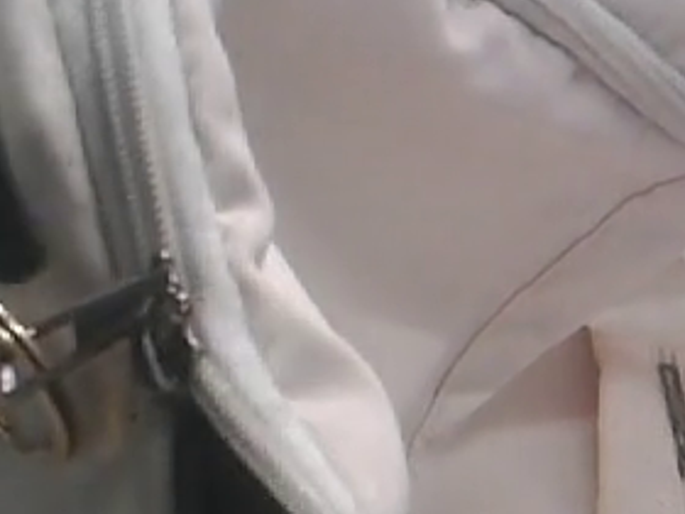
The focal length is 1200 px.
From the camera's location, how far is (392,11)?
27.9cm

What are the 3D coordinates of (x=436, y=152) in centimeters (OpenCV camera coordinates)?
(2.4, -2.6, 30.7)

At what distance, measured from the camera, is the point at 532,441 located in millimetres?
395

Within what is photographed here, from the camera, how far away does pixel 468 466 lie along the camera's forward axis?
383mm

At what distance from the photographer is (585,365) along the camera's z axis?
0.410 metres

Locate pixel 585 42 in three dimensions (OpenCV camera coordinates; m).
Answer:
(0.058, -0.051, 0.287)

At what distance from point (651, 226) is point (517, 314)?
0.157 feet

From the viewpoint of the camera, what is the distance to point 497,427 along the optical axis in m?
0.392

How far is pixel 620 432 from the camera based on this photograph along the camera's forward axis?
0.396 metres

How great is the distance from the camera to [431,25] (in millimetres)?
280

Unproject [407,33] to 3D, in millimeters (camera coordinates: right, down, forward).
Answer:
(15, -52, 282)

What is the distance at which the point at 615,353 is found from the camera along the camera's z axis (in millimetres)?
402

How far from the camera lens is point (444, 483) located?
377 mm
